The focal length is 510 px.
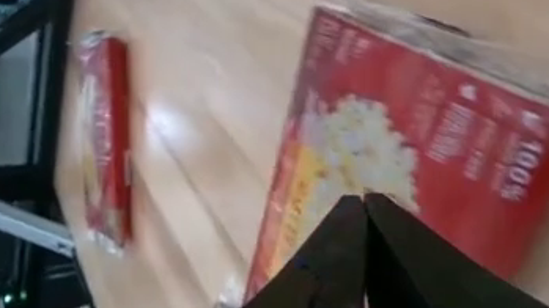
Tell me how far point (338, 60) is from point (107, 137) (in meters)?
0.268

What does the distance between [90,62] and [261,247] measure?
279 millimetres

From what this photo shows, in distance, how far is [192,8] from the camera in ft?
0.991

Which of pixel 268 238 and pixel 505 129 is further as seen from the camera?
pixel 268 238

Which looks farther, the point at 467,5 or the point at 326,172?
the point at 326,172

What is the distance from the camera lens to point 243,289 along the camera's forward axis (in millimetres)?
267

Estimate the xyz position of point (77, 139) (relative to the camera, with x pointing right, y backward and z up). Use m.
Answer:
(-0.199, -0.532, 0.016)

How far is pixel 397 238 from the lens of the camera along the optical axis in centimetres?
8.1

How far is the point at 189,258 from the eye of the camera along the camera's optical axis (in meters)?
0.319

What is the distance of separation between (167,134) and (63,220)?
0.315m

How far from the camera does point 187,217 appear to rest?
0.317 metres

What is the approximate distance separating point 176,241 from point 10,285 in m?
0.519

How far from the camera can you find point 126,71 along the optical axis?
0.398 m

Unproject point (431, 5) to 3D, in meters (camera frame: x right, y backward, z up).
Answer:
(0.051, -0.160, 0.048)

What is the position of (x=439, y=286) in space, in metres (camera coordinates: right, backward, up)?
(0.021, -0.065, -0.017)

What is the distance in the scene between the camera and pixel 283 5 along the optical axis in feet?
0.741

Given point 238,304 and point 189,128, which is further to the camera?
point 189,128

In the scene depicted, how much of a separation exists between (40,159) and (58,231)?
95 mm

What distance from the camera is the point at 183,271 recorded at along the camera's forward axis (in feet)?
1.072

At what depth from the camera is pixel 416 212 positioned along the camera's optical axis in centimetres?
15.1

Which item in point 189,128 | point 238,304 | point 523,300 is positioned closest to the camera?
point 523,300

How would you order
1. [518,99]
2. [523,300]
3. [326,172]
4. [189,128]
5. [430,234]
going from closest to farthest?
[523,300] → [430,234] → [518,99] → [326,172] → [189,128]

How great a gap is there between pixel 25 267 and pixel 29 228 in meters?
0.160
